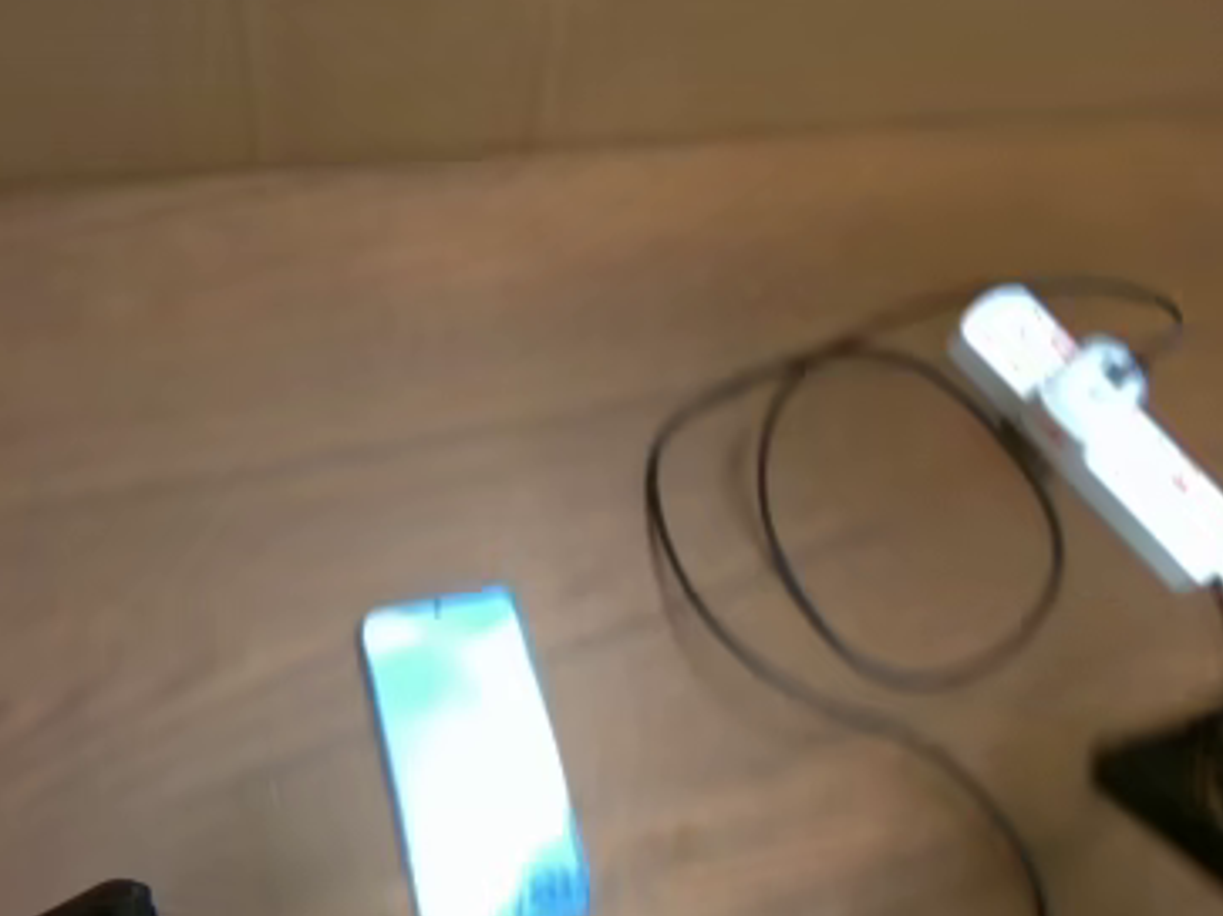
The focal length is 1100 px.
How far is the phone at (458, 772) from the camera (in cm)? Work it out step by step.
Actual size ≈ 7.4 cm
Edge pixels: (396, 788), (556, 748)
Apparent size = √((556 − 396)² + (788 − 748)²) = 165 px
Depth = focal length × actual size / apparent size = 1100 × 7.4 / 165 = 49.3 cm
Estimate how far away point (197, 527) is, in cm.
50.8
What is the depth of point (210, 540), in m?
0.508
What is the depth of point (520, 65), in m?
0.561
